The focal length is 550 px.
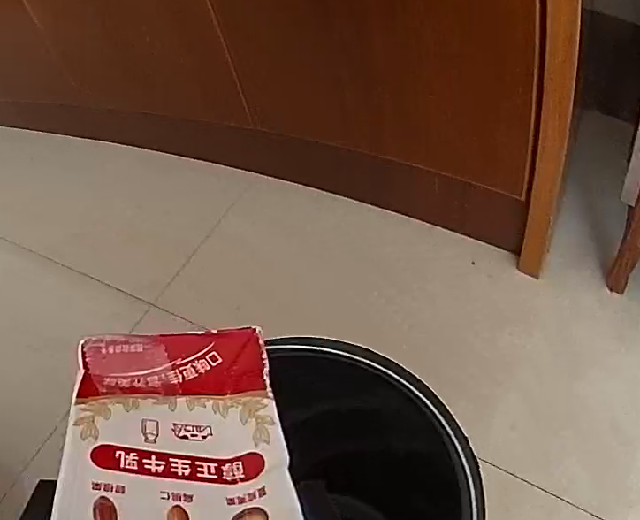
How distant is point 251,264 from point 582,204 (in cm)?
49.5

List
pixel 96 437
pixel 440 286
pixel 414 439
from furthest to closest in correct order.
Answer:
pixel 440 286
pixel 414 439
pixel 96 437

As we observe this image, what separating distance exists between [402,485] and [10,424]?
0.532 meters

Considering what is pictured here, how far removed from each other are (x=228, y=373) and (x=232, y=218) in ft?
2.249

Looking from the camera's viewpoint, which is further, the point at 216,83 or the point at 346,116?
the point at 216,83

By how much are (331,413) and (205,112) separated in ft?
1.761

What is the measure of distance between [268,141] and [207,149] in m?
0.143

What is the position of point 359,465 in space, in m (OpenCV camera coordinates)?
(0.039, 0.173, 0.445)

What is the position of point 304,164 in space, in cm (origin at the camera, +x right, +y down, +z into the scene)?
(-1.9, -13.6, 77.8)

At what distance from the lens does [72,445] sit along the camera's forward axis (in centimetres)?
9.9

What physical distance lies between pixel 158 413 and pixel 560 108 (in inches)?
19.55

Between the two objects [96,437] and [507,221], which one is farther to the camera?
[507,221]

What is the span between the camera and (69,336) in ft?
2.310

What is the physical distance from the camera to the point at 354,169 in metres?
0.733

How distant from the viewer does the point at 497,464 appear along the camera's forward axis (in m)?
0.522

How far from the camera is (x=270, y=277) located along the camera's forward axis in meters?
0.720

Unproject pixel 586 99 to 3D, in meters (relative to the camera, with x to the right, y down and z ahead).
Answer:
(0.492, -0.298, 0.867)

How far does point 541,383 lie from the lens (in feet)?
1.881

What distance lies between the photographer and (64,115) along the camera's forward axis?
989 mm

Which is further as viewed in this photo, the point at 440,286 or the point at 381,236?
the point at 381,236

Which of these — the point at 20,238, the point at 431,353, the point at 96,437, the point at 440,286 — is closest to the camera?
the point at 96,437

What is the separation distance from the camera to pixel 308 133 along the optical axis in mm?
715

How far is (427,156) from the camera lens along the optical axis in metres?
0.641
